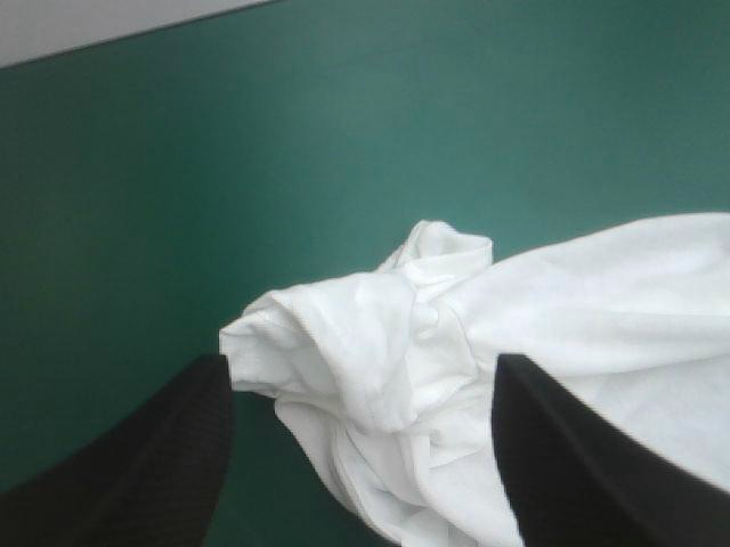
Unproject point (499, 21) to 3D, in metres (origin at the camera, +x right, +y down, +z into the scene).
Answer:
(0.084, -0.137, 0.346)

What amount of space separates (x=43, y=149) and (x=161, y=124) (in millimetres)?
68

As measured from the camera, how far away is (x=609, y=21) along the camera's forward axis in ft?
1.13

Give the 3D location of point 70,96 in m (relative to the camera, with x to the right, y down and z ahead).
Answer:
(-0.173, -0.089, 0.339)

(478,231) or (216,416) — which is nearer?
(216,416)

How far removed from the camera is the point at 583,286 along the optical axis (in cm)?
28.6

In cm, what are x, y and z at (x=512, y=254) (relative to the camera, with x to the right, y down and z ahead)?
(8.2, 0.5, 30.6)

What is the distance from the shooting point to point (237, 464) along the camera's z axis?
0.28 meters

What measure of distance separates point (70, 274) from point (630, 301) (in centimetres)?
29.4

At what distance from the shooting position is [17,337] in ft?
0.99

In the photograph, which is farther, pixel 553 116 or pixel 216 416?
pixel 553 116

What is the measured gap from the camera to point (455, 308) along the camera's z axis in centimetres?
27.3

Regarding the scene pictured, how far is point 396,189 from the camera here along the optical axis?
0.32 metres

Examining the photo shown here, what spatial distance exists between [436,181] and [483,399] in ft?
0.40

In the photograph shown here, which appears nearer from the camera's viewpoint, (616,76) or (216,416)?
(216,416)

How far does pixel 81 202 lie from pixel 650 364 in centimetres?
31.1

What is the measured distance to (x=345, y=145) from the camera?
12.88 inches

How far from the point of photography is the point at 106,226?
0.32 metres

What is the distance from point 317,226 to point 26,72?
0.664 ft

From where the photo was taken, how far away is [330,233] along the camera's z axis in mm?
313
